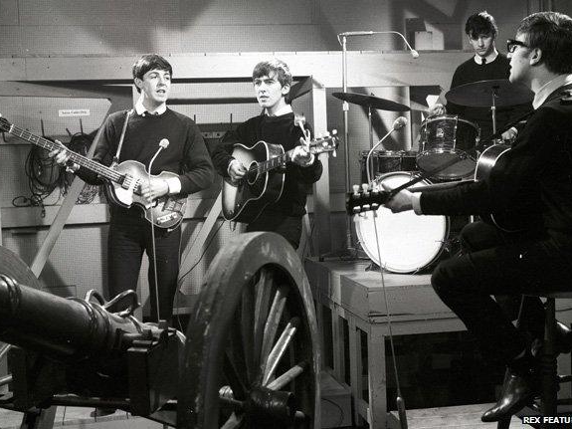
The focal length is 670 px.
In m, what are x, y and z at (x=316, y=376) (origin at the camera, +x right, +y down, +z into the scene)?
(0.10, 0.54, 2.21)

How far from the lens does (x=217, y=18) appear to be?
6.89 metres

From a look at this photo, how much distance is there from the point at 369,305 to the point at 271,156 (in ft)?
4.25

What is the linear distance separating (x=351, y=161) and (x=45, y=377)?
5.37 m

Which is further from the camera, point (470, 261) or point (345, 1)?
point (345, 1)

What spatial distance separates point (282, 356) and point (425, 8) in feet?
19.6

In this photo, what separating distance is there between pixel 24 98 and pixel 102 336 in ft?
17.2

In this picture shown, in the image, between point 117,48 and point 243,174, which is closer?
point 243,174

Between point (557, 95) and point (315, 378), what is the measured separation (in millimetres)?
1652

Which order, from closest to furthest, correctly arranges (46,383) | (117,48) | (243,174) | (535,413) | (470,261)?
(46,383) → (470,261) → (535,413) → (243,174) → (117,48)

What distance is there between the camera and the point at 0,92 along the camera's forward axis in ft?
17.4

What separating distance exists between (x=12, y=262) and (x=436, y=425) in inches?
96.4

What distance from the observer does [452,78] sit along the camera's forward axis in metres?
5.80

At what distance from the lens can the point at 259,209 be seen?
4.66 metres

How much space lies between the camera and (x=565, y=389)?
13.9ft

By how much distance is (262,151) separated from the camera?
4710mm

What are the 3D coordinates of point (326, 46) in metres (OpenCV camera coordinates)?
(0.43, -1.77, 7.05)

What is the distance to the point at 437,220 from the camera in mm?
4523

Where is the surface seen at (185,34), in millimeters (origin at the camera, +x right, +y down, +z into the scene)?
(-1025, -1836, 6814)

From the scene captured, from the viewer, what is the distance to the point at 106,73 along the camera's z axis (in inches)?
213

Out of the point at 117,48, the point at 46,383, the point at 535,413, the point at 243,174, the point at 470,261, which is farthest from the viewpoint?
the point at 117,48

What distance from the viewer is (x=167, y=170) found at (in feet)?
15.7

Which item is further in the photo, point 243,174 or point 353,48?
point 353,48
